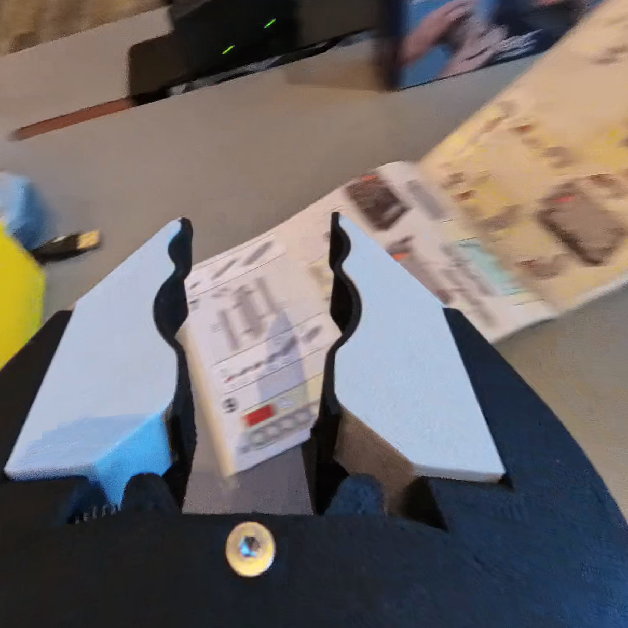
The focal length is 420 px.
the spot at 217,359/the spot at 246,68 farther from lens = spot at 246,68
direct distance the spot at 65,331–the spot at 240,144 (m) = 0.26
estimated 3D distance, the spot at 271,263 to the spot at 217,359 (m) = 0.07
